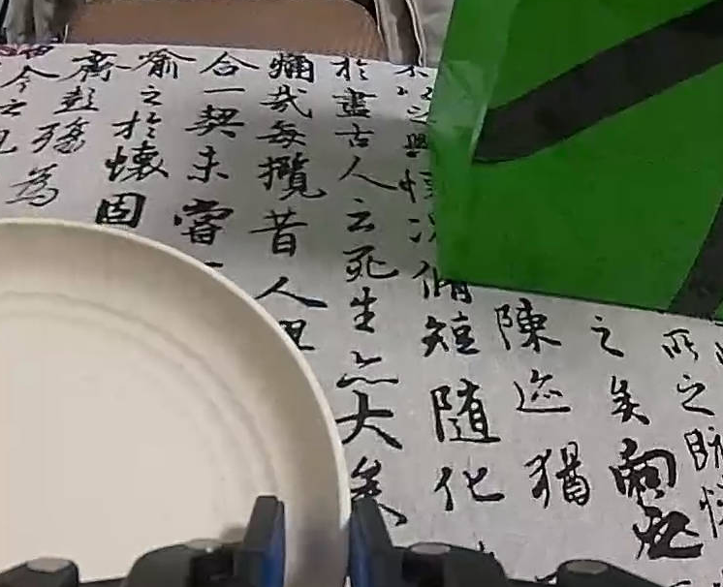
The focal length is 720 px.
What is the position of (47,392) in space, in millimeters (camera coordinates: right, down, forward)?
(-84, 26, 180)

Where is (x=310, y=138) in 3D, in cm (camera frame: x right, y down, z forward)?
(-2.2, -7.0, 31.7)

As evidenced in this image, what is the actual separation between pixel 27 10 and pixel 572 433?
1002 millimetres

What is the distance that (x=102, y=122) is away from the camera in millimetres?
309

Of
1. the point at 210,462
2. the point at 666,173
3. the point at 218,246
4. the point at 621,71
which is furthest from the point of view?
the point at 218,246

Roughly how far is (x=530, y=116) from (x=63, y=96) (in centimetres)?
22.6

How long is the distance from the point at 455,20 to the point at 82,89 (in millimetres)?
181

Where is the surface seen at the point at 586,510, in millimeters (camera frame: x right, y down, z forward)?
(71, 66, 209)

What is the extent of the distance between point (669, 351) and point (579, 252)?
2.12 inches

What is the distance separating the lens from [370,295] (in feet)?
0.85

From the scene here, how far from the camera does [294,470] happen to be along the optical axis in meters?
0.17

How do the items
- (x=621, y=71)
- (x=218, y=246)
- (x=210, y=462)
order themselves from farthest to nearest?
1. (x=218, y=246)
2. (x=621, y=71)
3. (x=210, y=462)

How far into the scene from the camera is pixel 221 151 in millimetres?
302

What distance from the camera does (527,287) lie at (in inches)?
10.56

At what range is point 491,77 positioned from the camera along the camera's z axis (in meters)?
0.21

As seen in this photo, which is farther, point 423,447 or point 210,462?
point 423,447

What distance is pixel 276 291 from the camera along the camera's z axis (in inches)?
9.93

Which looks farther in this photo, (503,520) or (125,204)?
(125,204)

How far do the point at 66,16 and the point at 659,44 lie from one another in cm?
97.8

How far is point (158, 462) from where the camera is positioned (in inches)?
6.78

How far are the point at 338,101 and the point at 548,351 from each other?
0.16 meters

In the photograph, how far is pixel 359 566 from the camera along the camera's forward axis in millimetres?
113

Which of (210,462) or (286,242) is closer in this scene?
(210,462)
